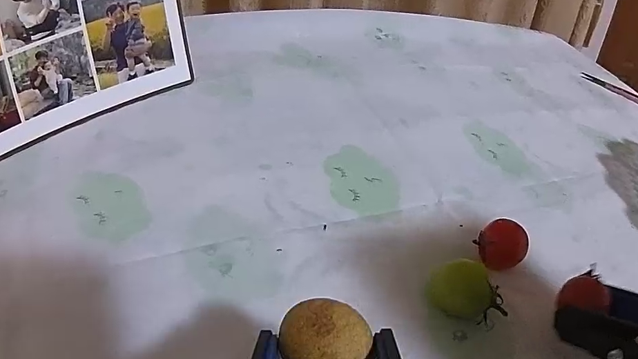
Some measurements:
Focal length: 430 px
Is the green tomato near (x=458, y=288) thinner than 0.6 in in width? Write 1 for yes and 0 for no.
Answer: 0
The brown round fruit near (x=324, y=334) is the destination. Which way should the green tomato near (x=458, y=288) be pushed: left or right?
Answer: left
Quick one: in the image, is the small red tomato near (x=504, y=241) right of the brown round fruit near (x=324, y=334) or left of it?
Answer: right
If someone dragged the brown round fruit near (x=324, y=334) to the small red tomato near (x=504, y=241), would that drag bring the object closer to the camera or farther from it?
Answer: farther
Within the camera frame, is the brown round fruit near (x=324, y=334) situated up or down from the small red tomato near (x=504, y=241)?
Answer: down
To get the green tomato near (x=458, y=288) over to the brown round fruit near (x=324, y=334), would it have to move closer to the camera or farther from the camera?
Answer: closer
